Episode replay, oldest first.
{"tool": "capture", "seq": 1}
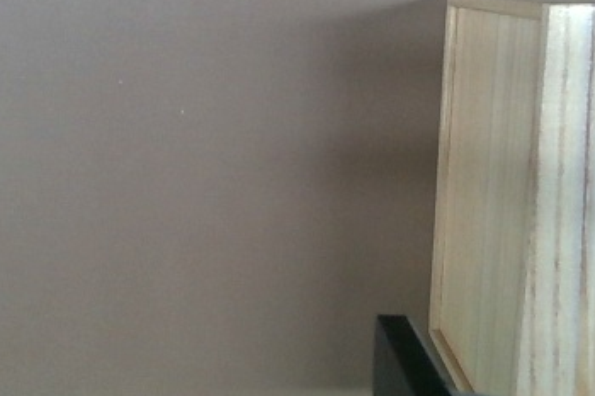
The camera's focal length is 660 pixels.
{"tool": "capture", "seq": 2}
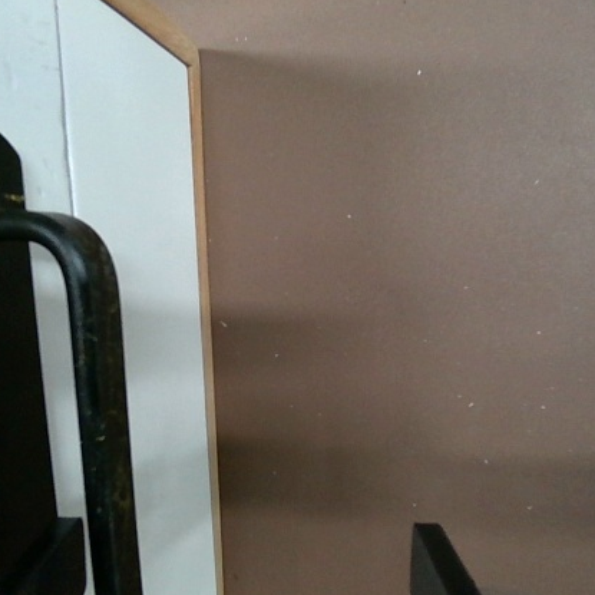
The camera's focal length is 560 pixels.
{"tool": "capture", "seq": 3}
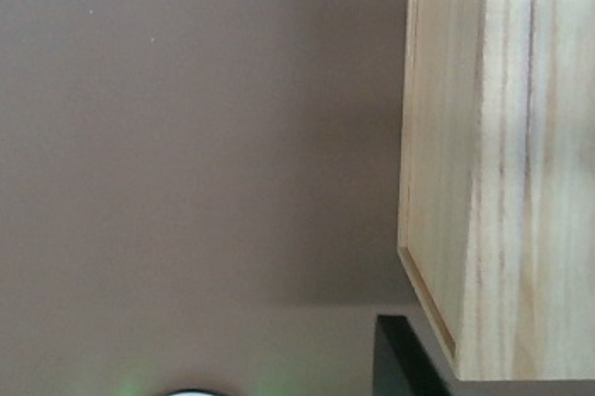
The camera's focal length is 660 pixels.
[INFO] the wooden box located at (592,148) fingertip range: 386 mm.
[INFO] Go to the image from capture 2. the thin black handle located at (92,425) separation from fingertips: 66 mm.
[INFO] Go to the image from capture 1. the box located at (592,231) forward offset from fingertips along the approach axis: 263 mm.
